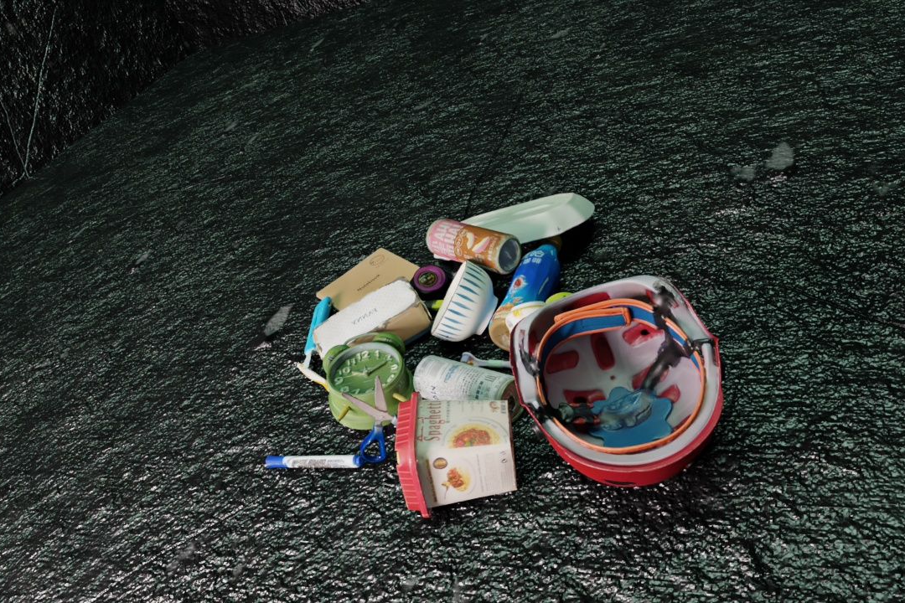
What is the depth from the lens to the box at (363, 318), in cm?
113.3
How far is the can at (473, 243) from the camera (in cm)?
111.9
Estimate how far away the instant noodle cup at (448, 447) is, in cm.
86.2
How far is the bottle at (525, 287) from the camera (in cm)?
108.8
